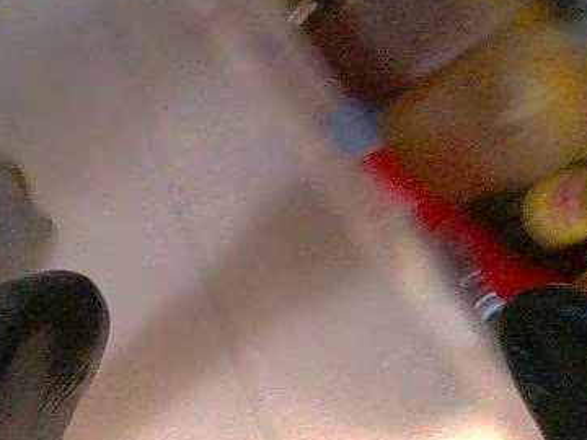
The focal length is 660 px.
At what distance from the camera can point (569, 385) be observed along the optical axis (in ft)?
0.287

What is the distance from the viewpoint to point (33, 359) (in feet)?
0.243

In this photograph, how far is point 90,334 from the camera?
0.317 ft

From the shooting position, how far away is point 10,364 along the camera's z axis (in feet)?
0.224

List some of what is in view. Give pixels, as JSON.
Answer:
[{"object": "pale floor", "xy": [212, 343]}]

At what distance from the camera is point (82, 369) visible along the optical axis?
94 mm
